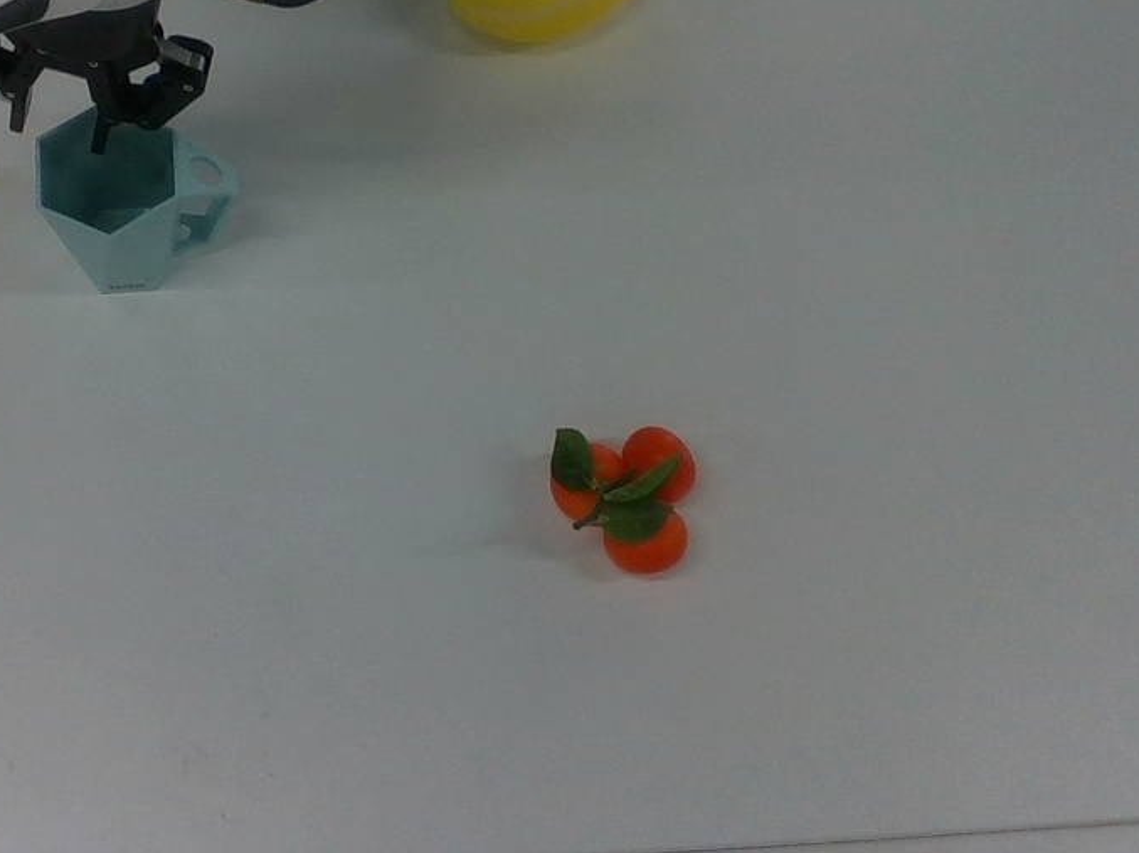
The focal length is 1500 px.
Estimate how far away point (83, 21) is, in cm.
67.0
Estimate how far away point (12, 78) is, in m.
0.76
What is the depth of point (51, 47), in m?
0.69
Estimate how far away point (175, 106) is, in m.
0.77
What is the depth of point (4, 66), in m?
0.78
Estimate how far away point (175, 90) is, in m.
0.76
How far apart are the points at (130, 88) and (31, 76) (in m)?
0.06
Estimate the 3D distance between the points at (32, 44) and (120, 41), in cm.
4.1
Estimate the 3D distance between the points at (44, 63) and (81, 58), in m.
0.05
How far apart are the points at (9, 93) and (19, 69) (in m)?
0.03
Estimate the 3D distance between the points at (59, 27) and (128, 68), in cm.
7.2
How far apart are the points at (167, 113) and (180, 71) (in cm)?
3.2
